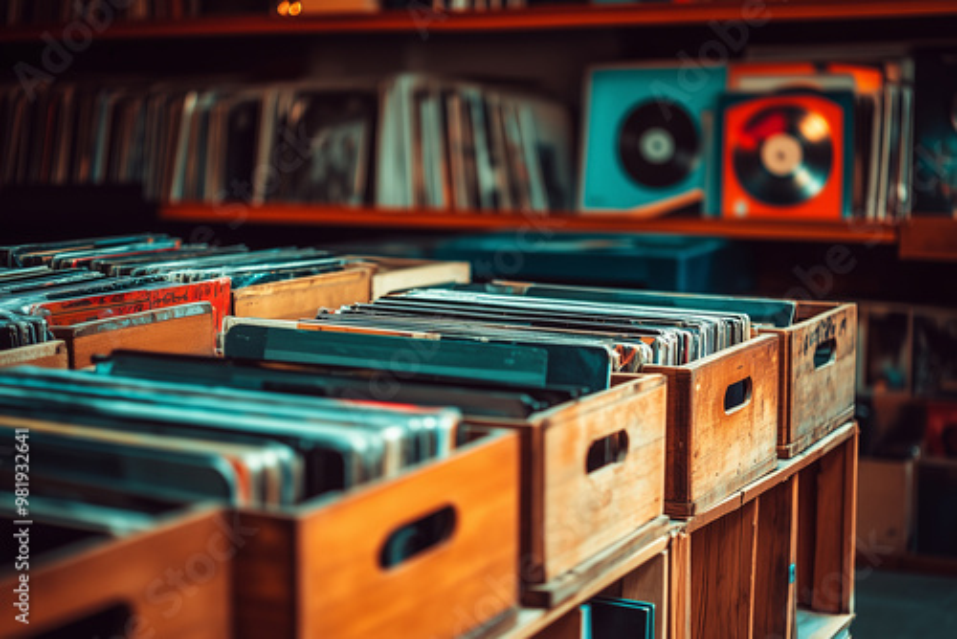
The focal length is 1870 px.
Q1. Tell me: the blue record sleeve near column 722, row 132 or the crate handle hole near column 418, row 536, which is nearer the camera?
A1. The crate handle hole.

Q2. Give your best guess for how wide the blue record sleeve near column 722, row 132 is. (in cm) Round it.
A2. 29 centimetres.

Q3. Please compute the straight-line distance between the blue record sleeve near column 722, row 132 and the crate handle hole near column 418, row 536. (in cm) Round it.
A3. 182 centimetres.

